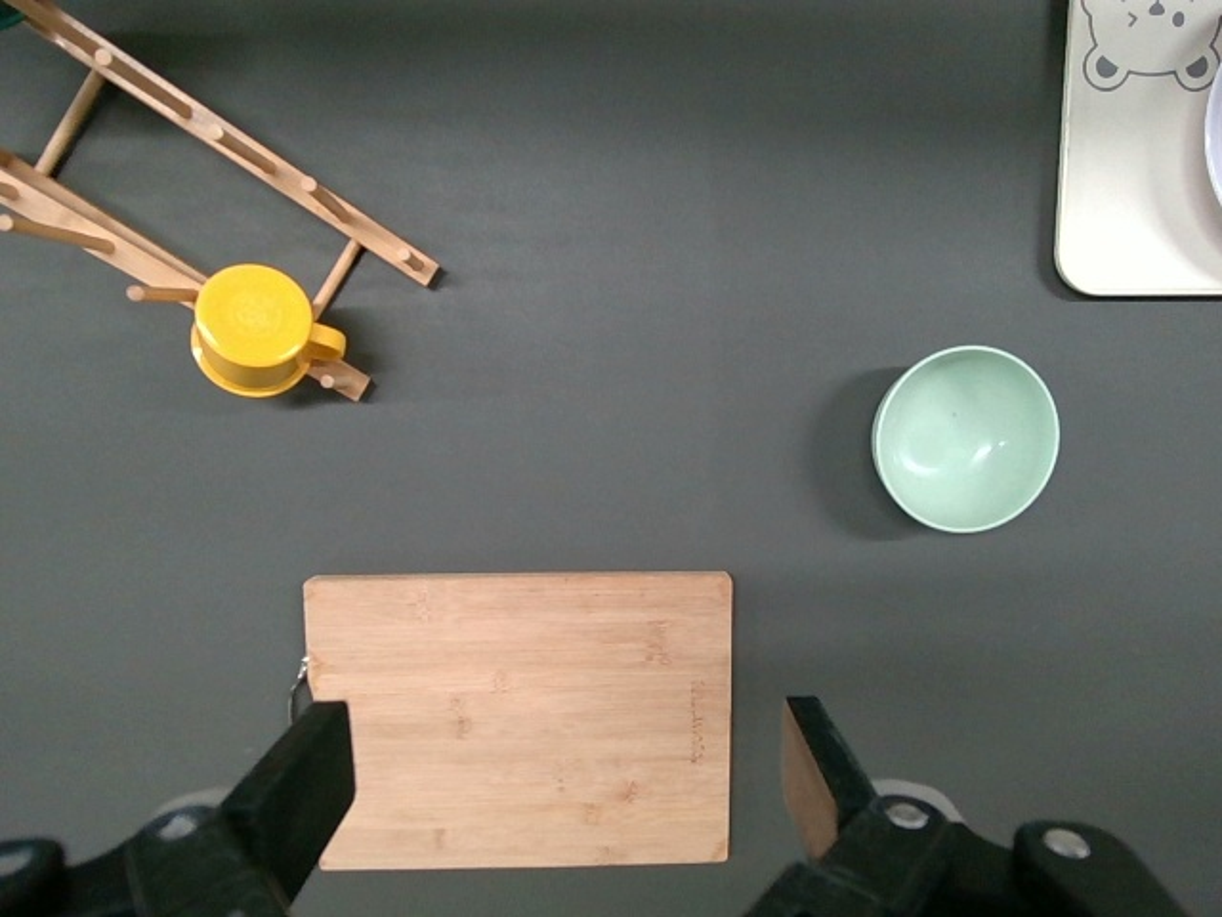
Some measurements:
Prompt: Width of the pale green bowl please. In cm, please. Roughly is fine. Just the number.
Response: 14

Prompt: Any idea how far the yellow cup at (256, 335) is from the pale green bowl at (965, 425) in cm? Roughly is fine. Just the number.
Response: 51

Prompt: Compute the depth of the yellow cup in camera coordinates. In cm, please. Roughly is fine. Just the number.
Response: 46

